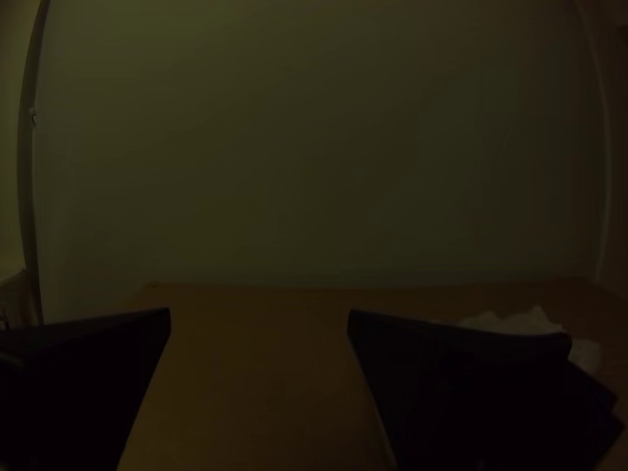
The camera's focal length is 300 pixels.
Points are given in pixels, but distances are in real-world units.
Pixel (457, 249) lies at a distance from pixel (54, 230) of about 929 millimetres.
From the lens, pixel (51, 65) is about 410 millimetres away.
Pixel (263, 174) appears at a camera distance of 546 millimetres.
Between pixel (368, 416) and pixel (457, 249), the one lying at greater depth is pixel (457, 249).
